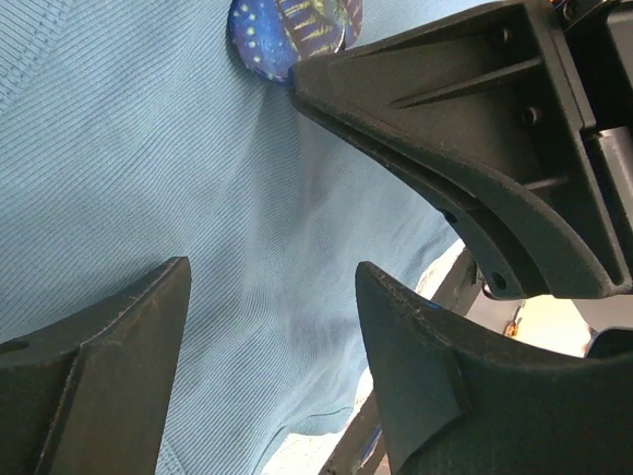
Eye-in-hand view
If the cloth @ (107, 142) were knocked straight sideways toward the closer of the photo's left and right edges, which edge would it head for, left or right?
A: right
B: left
B
Was the camera aimed too far left to have the cloth @ (107, 142) centred?
A: yes
B: no
B
